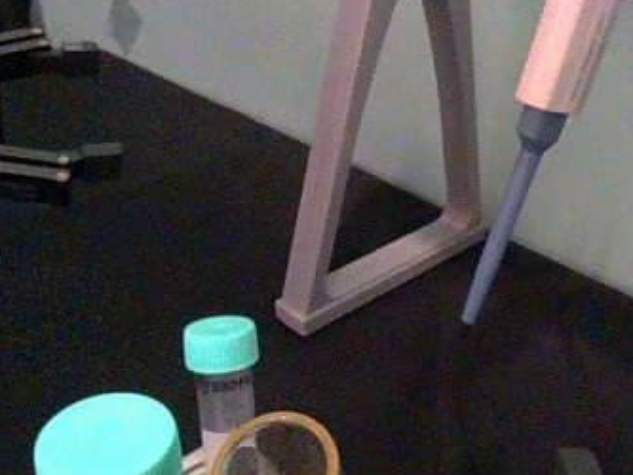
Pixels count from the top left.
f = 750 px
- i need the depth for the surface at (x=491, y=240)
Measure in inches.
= 11.8
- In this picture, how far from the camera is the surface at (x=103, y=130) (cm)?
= 67.1
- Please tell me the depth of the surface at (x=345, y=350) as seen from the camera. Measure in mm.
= 408
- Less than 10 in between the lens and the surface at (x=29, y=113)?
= No.
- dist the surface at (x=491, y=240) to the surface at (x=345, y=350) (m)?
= 0.135
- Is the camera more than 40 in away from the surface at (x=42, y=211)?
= No.
